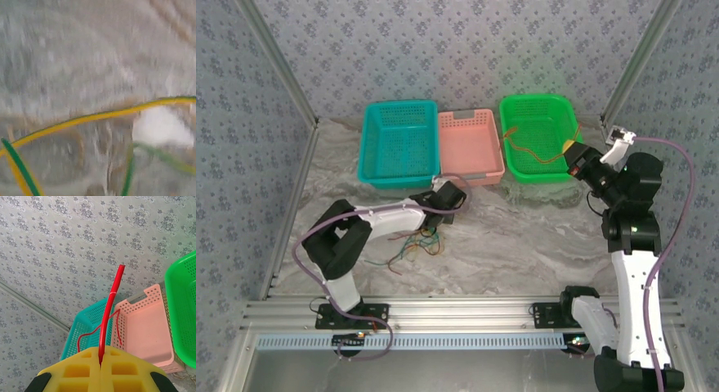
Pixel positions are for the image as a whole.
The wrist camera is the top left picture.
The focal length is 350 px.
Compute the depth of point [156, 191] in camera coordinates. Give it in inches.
I'd estimate 5.0 in.
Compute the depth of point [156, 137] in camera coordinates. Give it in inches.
I'd estimate 5.1 in.
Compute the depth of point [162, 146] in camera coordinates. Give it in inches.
I'd estimate 5.1 in.
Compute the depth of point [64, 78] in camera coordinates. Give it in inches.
I'd estimate 5.2 in.
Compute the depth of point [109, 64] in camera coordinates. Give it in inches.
I'd estimate 5.2 in.
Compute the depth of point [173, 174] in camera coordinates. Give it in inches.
I'd estimate 5.1 in.
